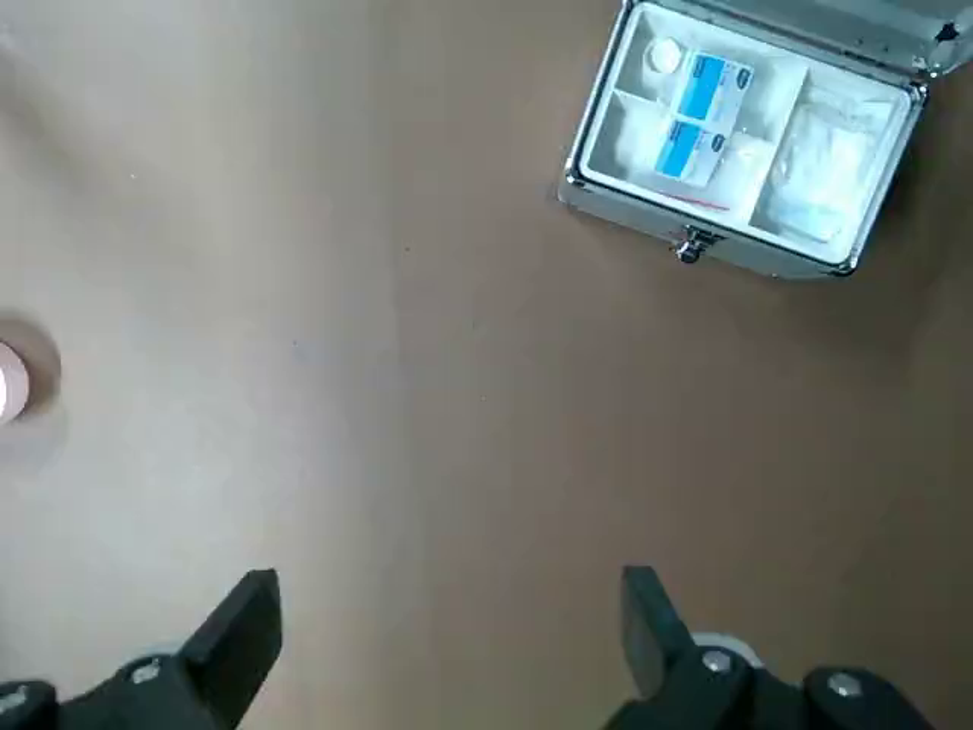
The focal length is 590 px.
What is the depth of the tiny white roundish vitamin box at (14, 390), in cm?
65.4
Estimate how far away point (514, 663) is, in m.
0.649
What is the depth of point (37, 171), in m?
0.616
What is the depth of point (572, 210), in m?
0.591
